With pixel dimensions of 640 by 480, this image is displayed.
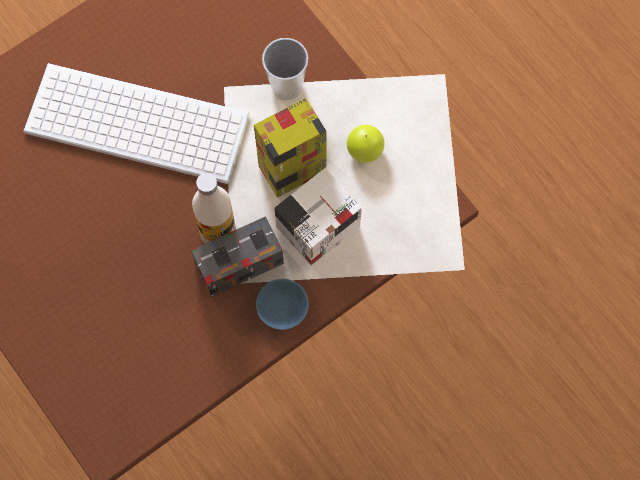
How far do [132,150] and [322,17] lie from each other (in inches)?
49.77

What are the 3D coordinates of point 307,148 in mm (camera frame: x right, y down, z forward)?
(-20, -143, 2097)

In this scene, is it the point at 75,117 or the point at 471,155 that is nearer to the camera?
the point at 75,117

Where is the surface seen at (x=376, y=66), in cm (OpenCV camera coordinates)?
(14.1, -43.3, 334.5)

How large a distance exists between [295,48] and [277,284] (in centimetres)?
39.4

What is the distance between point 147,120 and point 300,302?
40.9 centimetres

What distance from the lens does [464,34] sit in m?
3.372

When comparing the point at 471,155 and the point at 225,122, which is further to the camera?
the point at 471,155

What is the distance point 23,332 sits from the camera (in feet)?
7.075

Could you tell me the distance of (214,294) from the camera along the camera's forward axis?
7.116 feet

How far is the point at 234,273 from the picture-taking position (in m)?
2.117

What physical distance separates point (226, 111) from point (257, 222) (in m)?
0.231

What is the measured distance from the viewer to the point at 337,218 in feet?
6.939

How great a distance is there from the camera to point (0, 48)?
11.029 feet

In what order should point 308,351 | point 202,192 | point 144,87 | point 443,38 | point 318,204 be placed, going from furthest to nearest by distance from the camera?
point 443,38
point 308,351
point 144,87
point 318,204
point 202,192

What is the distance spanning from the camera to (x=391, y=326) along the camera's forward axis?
3.135 meters

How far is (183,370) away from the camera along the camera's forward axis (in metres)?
2.137

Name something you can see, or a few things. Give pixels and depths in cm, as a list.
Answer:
- box (318, 216): 211.6 cm
- keyboard (137, 123): 225.2 cm
